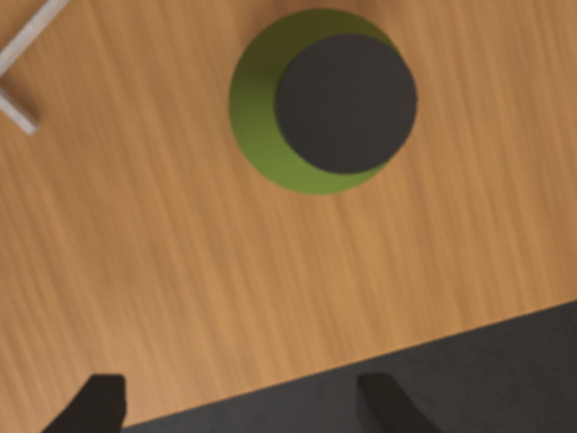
The camera is separated from the bottle located at x=321, y=101 by 0.119 metres.
In terms of distance to the camera, between the hex key located at x=35, y=29 and the surface at x=534, y=146 the larger belongs to the surface at x=534, y=146.
Looking at the surface at x=562, y=316 and the surface at x=403, y=246, the camera sits closer to the surface at x=403, y=246.
The depth of the surface at x=263, y=40 is 0.147 metres.
The camera is separated from the surface at x=25, y=326 by 0.250 metres.
The direct distance between the bottle located at x=321, y=101 and the hex key located at x=35, y=29 works out to 0.159 metres.
Seen from the camera, the surface at x=27, y=39 lies at a depth of 0.220 metres.
